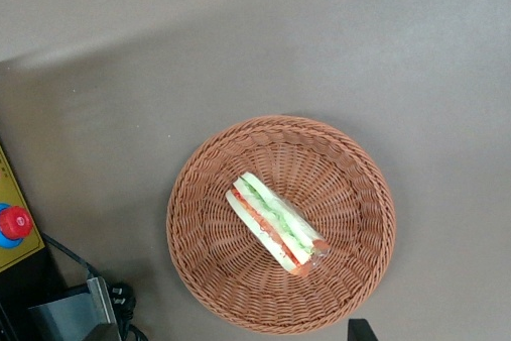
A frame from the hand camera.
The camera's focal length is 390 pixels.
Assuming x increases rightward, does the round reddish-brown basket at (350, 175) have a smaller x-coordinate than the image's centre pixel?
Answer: no
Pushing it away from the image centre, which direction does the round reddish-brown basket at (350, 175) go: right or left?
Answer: right
